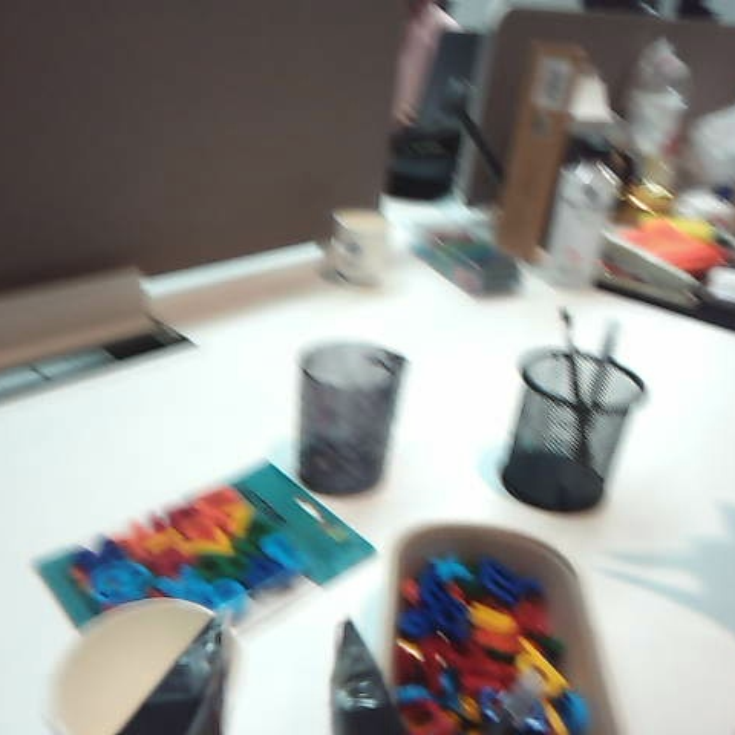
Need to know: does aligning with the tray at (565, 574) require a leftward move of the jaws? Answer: Nope
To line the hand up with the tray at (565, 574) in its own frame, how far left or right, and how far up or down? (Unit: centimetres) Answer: Right by 13.2 cm; down by 22.0 cm
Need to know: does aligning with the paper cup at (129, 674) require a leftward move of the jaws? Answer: Yep
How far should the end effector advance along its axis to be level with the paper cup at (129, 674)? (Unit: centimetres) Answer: Approximately 14.2 cm
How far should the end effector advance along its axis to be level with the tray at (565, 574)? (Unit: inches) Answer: Approximately 9.1 in
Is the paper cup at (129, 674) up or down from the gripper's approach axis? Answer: Down
